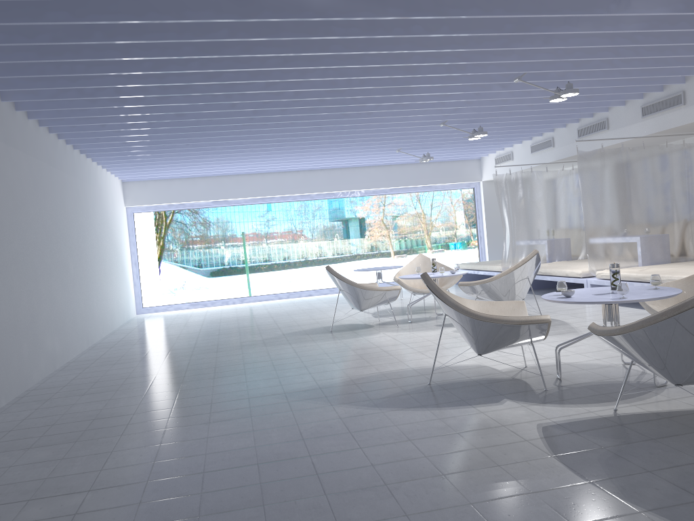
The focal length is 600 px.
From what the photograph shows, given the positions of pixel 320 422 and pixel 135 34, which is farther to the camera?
pixel 135 34

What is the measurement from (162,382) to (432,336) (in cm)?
258

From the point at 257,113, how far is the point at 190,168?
3968 millimetres

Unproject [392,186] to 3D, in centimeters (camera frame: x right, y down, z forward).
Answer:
(90, -146, 1196)

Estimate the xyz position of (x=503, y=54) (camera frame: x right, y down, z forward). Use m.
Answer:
(1.36, -1.79, 5.24)

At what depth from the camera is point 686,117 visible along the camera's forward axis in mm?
6835

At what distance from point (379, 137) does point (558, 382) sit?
5529 mm

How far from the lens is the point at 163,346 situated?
6890 millimetres

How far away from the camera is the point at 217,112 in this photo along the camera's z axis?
6483 millimetres

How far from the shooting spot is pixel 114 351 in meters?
6.85

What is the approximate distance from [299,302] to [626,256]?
556 cm

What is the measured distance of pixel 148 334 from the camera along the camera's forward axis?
8062mm

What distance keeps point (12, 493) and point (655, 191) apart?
7.37 m

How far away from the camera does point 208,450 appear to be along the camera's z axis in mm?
3104

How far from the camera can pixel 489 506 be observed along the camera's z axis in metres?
2.20

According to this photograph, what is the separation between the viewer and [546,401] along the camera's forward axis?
3.44 meters

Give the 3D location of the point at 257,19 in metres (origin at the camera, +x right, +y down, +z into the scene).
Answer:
(-0.56, -1.52, 3.80)

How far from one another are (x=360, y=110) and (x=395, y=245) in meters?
7.24

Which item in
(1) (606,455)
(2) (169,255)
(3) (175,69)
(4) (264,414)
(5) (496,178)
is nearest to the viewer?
(1) (606,455)

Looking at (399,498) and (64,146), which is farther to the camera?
(64,146)

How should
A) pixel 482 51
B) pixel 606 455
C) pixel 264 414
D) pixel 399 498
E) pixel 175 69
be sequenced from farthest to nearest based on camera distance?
pixel 482 51, pixel 175 69, pixel 264 414, pixel 606 455, pixel 399 498

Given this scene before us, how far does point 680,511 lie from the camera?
6.68 feet

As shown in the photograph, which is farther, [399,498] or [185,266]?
[185,266]
